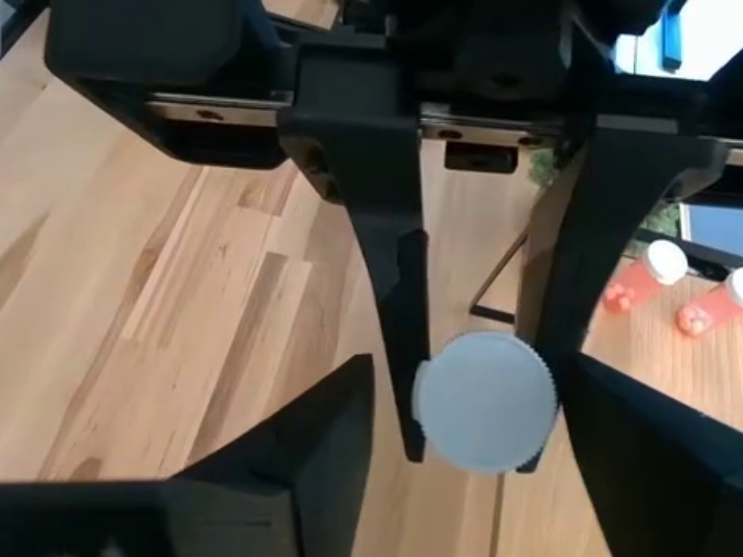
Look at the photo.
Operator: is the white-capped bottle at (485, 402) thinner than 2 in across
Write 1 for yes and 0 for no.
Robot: 1
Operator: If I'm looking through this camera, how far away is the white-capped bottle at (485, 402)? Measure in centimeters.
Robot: 10.4 cm
